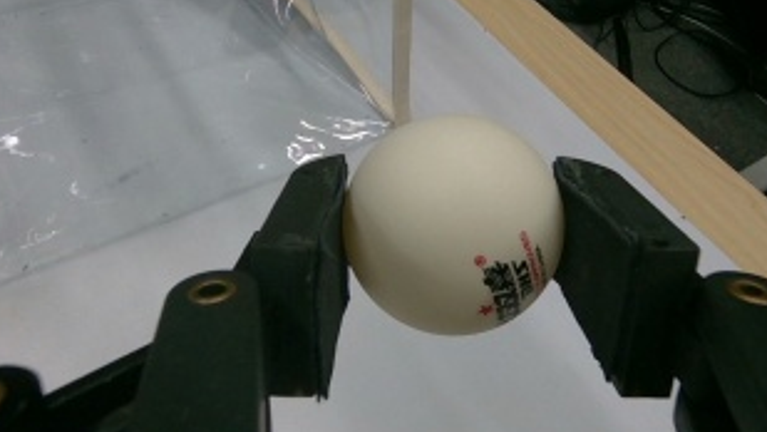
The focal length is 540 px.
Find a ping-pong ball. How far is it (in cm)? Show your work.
Location: (453, 202)
Opposite edges: (346, 225), (562, 225)
Apparent span = 562 − 346 = 216 px
Actual span ≈ 3.5 cm
Distance = focal length × actual span / apparent span = 540 × 3.5 / 216 = 8.8 cm
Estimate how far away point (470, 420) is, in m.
0.236
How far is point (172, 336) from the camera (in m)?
0.060
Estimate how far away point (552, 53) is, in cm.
44.8
